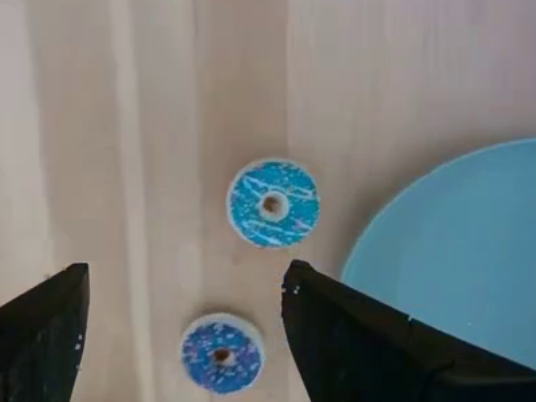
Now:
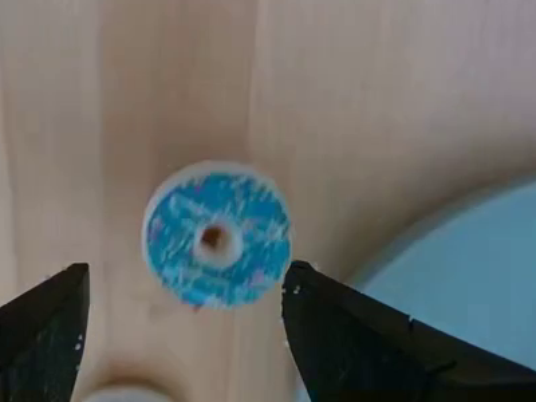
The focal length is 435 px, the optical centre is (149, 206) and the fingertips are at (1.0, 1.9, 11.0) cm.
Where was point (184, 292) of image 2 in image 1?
[254, 236]
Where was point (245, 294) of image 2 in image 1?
[293, 235]
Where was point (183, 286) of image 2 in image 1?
[253, 232]
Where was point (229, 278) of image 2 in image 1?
[282, 226]
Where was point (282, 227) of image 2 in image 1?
[311, 191]
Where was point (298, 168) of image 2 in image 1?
[321, 154]
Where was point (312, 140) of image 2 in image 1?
[328, 137]
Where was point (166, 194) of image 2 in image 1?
[241, 176]
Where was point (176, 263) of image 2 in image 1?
[248, 217]
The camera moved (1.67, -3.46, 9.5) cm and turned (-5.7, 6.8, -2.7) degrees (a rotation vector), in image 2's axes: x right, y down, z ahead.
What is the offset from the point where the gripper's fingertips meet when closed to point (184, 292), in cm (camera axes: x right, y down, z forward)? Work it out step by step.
Match in image 1: (254, 236)
Lens distortion: small
With the camera's turn undone = (254, 236) rotated by (5.7, -6.8, 2.7) degrees = (200, 196)
Parallax in y = 196 - 292 = -96 px
Pixels from centre = 196 - 206 = -10 px
Depth = (focal length · move down - pixels from centre · move ahead) / parallax = (435 · (-3.46) - (-10) · 9.5) / (-96) = (-1505.1 - (-95)) / (-96) = -1410.1 / (-96) = 14.7 cm
Right of the camera = (x - centre x) · depth / focal length = (184 - 149) · 14.7 / 435 = 1.2 cm
Down from the camera = (y - centre y) · depth / focal length = (292 - 206) · 14.7 / 435 = 2.9 cm
From the fingertips = (right, down, depth) - fingertips = (1.2, 2.9, 14.7) - (1.0, 1.9, 11.0) = (0.2, 1.0, 3.7) cm
Would closing now pinch that exact spot? no
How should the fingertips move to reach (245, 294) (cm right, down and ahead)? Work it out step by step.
Match in image 1: (293, 235)
Lens distortion: small
With the camera's turn undone = (293, 235) rotated by (5.7, -6.8, 2.7) degrees = (237, 197)
Parallax in y = 197 - 294 = -97 px
Pixels from centre = 197 - 206 = -9 px
Depth = (focal length · move down - pixels from centre · move ahead) / parallax = (435 · (-3.46) - (-9) · 9.5) / (-97) = (-1505.1 - (-85.5)) / (-97) = -1419.6 / (-97) = 14.6 cm
Right of the camera = (x - centre x) · depth / focal length = (245 - 149) · 14.6 / 435 = 3.2 cm
Down from the camera = (y - centre y) · depth / focal length = (294 - 206) · 14.6 / 435 = 3.0 cm
From the fingertips = (right, down, depth) - fingertips = (3.2, 3.0, 14.6) - (1.0, 1.9, 11.0) = (2.2, 1.1, 3.6) cm
Would closing now pinch that exact spot? no
